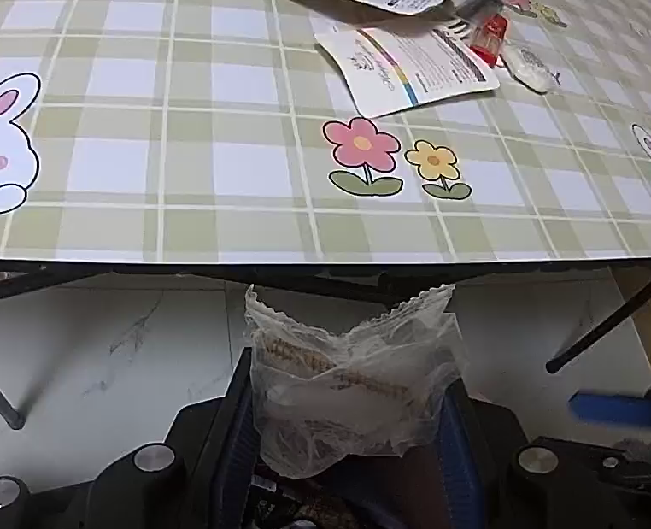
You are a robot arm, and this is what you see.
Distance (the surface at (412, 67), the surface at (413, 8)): 3.7 centimetres
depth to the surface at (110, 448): 59.4 centimetres
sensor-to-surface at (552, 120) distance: 33.7 centimetres
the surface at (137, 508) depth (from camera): 6.7 centimetres
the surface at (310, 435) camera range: 12.9 centimetres
